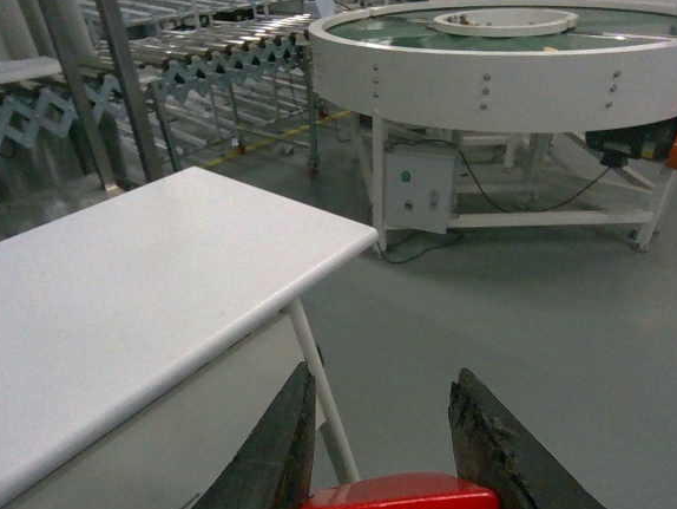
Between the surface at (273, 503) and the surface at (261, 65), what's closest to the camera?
the surface at (273, 503)
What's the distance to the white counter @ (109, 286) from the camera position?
25.2 inches
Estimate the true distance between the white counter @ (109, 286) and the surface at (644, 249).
83.2 inches
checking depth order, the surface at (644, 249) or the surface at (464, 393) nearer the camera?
the surface at (464, 393)
